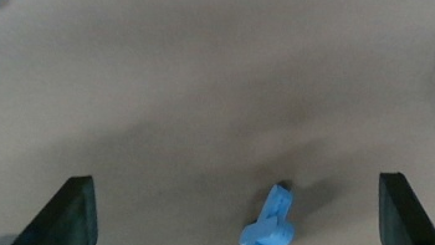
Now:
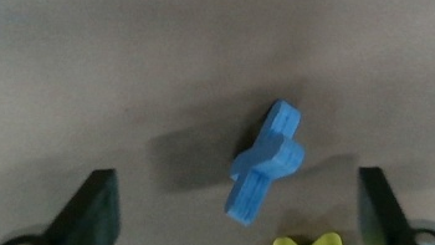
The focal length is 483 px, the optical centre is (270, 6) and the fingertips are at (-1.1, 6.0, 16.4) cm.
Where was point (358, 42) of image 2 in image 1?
[338, 135]
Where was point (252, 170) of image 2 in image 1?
[256, 242]
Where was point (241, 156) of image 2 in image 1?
[248, 228]
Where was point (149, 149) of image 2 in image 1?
[177, 222]
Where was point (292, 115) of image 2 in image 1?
[286, 198]
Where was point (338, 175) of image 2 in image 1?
[324, 241]
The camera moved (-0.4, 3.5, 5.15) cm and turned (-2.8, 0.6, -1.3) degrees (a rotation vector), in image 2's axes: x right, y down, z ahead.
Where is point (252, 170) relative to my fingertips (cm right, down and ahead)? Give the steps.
Match in image 1: (256, 242)
Lens distortion: small
Without the rotation = (256, 242) rotated by (2.8, -0.6, 1.3) degrees = (246, 213)
Disparity in y = 213 − 170 = 43 px
Pixels from centre = 213 − 6 = 207 px
Depth = (focal length × move down − pixels from centre × move ahead) / disparity = (483 × 3.5 − 207 × 5.15) / 43 = (1690.5 − 1066.05) / 43 = 624.45 / 43 = 14.5 cm
Right of the camera = (x − centre x) × depth / focal length = (252 − 270) × 14.5 / 483 = -0.5 cm
Down from the camera = (y − centre y) × depth / focal length = (170 − 6) × 14.5 / 483 = 4.9 cm
From the fingertips = (right, down, depth) − fingertips = (-0.5, 4.9, 14.5) − (-1.1, 6.0, 16.4) = (0.6, -1.1, -1.9) cm
Is that point where the fingertips would close? maybe
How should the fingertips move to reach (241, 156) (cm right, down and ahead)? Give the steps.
Match in image 1: (248, 228)
Lens distortion: small
Without the rotation = (248, 228) rotated by (2.8, -0.6, 1.3) degrees = (239, 200)
Disparity in y = 200 − 156 = 44 px
Pixels from centre = 200 − 6 = 194 px
Depth = (focal length × move down − pixels from centre × move ahead) / disparity = (483 × 3.5 − 194 × 5.15) / 44 = (1690.5 − 999.1) / 44 = 691.4 / 44 = 15.7 cm
Right of the camera = (x − centre x) × depth / focal length = (241 − 270) × 15.7 / 483 = -0.9 cm
Down from the camera = (y − centre y) × depth / focal length = (156 − 6) × 15.7 / 483 = 4.9 cm
From the fingertips = (right, down, depth) − fingertips = (-0.9, 4.9, 15.7) − (-1.1, 6.0, 16.4) = (0.2, -1.1, -0.7) cm
Is that point where the fingertips would close? maybe
